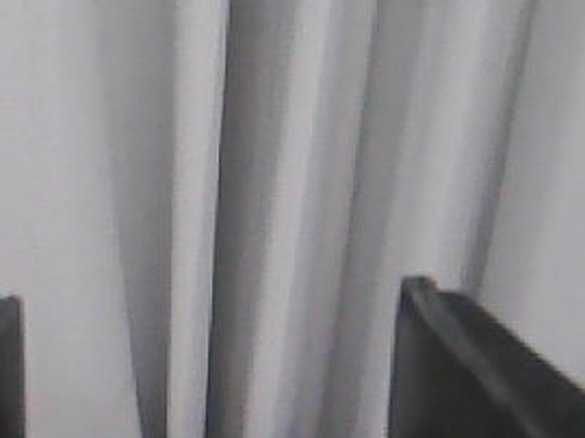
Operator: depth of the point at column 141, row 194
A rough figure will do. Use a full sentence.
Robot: Along the camera's viewing axis, the point at column 141, row 194 is 69cm out.
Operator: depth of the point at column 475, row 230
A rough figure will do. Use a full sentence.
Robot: Along the camera's viewing axis, the point at column 475, row 230 is 78cm out.
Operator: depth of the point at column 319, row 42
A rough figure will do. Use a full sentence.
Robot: Along the camera's viewing axis, the point at column 319, row 42 is 66cm out.
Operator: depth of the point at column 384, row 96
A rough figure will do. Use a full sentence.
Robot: Along the camera's viewing axis, the point at column 384, row 96 is 72cm out.
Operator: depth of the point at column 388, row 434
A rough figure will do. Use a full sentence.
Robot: Along the camera's viewing axis, the point at column 388, row 434 is 13cm out.
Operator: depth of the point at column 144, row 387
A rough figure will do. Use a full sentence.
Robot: Along the camera's viewing axis, the point at column 144, row 387 is 75cm out.
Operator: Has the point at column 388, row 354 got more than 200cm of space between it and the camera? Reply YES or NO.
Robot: NO.
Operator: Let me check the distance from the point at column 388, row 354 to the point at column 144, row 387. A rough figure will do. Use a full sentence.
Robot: The point at column 144, row 387 lies at a distance from the point at column 388, row 354 of about 17cm.
